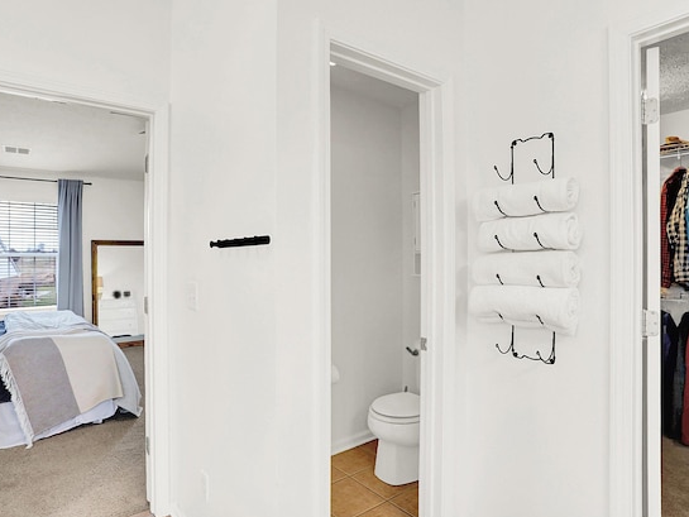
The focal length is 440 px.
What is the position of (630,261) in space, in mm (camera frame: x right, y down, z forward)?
(922, 8, 1476)

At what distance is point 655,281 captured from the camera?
1.50 metres

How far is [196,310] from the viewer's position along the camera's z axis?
1888mm

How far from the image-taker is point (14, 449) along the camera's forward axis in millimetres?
3022

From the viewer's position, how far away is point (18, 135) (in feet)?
14.2

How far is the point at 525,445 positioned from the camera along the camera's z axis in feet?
5.69

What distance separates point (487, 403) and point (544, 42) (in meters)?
1.43

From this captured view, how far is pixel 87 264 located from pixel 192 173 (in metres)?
5.44

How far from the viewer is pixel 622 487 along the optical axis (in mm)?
1482

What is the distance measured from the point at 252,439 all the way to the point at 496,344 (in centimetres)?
103

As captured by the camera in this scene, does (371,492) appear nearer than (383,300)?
Yes

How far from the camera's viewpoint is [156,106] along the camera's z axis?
2.07m

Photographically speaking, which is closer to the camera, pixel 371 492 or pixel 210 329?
pixel 210 329

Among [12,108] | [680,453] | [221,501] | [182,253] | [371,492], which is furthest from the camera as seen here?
[12,108]

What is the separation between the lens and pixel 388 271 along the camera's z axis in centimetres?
327

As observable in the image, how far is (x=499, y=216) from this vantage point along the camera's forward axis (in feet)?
5.62

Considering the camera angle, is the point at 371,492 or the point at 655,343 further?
the point at 371,492

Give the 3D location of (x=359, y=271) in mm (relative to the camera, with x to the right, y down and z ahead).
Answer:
(102, 88, 3095)

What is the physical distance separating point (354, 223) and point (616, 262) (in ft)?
5.92

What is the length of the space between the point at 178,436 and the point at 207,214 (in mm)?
1103

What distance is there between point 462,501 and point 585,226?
124 cm

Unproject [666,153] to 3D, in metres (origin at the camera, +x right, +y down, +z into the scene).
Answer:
(2.31, -0.75, 3.29)

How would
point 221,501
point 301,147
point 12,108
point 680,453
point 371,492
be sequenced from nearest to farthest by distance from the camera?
point 301,147
point 221,501
point 371,492
point 680,453
point 12,108
